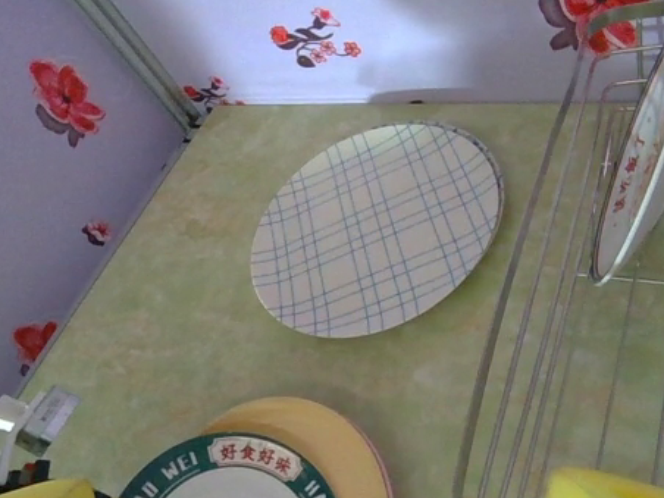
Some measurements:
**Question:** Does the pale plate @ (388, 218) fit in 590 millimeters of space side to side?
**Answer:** yes

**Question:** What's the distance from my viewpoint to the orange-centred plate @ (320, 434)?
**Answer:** about 456 millimeters

